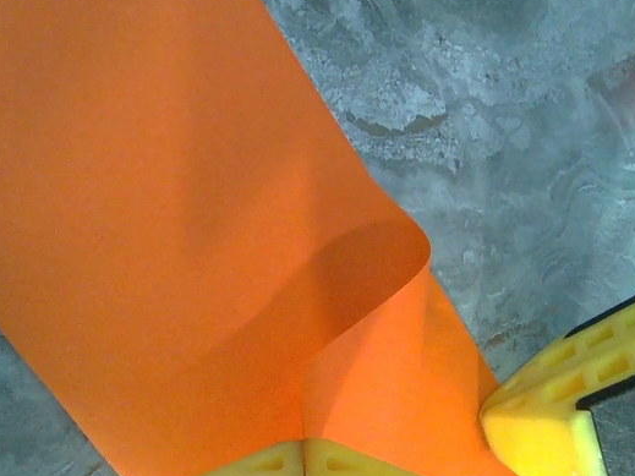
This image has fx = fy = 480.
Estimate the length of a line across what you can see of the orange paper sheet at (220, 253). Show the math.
Real size ≈ 9.7 cm
Opposite edges: (42, 378), (357, 158)
Size in pixels = √((357 − 42)² + (378 − 158)²) = 384 px
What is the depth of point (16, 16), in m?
0.101
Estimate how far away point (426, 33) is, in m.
0.157
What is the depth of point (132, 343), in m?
0.104
